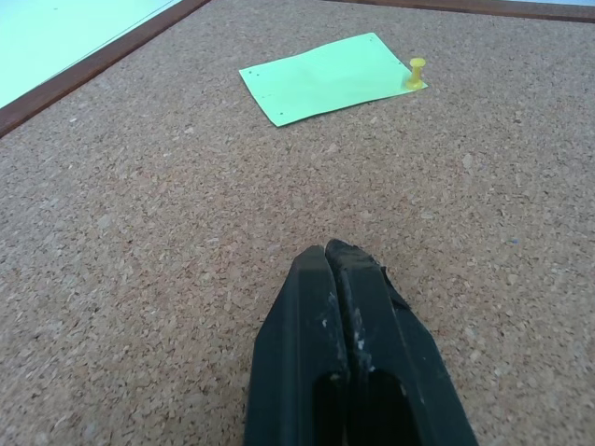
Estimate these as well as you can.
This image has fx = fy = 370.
From the viewpoint, the spot at pixel (x=305, y=133) is farther than the spot at pixel (x=570, y=380) by approximately 65 mm.
Taking depth into account, the spot at pixel (x=441, y=193) and the spot at pixel (x=570, y=380) are 63 mm apart.
In the comparison between the spot at pixel (x=441, y=193) and the spot at pixel (x=187, y=333), the closer to the camera is the spot at pixel (x=187, y=333).
The photo places the spot at pixel (x=200, y=380) at a depth of 88 mm.
Seen from the camera, the spot at pixel (x=352, y=51) lies at a depth of 194 mm.
From the spot at pixel (x=305, y=133) to the spot at pixel (x=187, y=333) it is 91 mm.
Taking depth into account, the spot at pixel (x=530, y=265) and the spot at pixel (x=200, y=380) are 95 mm apart.
